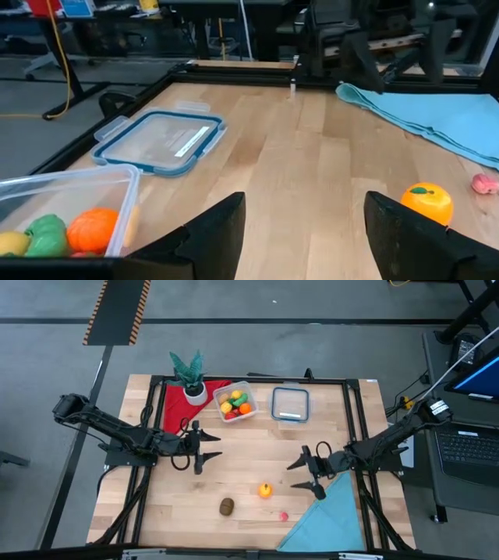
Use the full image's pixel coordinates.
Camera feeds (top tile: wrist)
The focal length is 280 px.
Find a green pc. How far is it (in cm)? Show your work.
Position in the image: (45, 233)
Opposite edges: (28, 235), (65, 235)
Apparent size = 65 - 28 = 37 px
Actual size: about 3.9 cm
Distance from the camera = focal length * actual size / apparent size = 280 * 3.9 / 37 = 29.5 cm
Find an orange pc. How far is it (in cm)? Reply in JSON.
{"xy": [93, 232], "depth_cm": 28.7}
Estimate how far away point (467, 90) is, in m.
0.583
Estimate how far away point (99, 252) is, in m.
0.286
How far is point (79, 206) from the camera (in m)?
0.360
